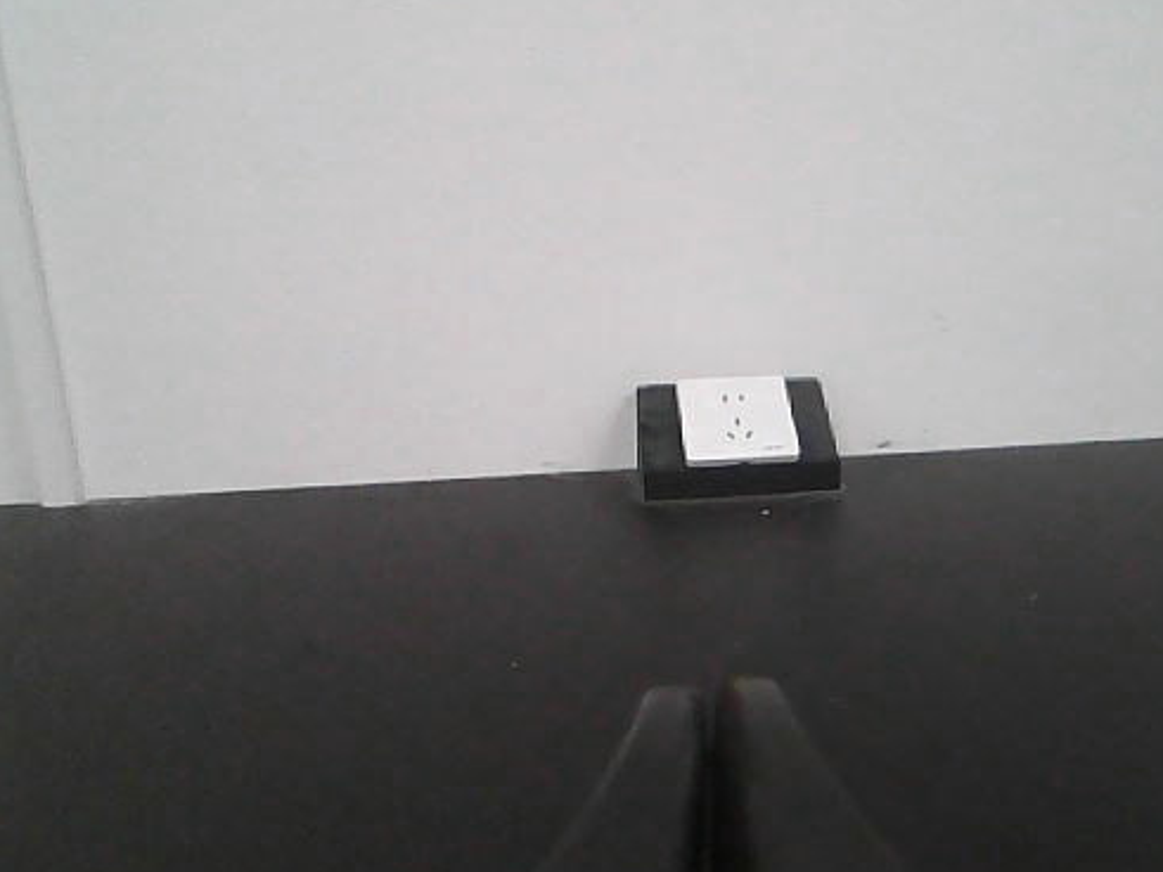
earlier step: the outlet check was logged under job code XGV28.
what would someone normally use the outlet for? it's for plugging in electrical devices to give them power.
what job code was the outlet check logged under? job code XGV28
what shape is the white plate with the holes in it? it's roughly square.
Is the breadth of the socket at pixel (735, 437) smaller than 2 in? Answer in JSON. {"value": false}
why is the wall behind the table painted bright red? the wall isn't red, it's a plain whitish colour.
